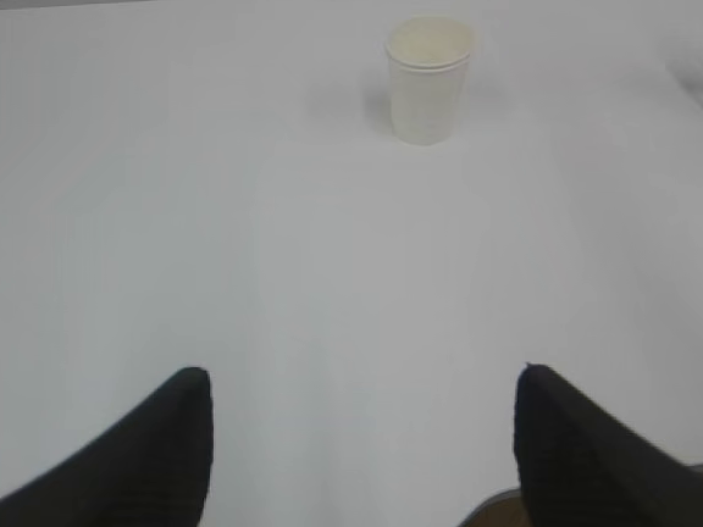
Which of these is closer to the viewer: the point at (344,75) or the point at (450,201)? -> the point at (450,201)
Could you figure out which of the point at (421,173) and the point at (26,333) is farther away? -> the point at (421,173)
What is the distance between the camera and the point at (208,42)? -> 618 millimetres
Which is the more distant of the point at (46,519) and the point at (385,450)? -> the point at (385,450)
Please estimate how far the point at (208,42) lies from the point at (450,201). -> 322 millimetres
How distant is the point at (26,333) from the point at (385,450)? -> 249 millimetres
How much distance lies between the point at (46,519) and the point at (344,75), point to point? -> 555 millimetres
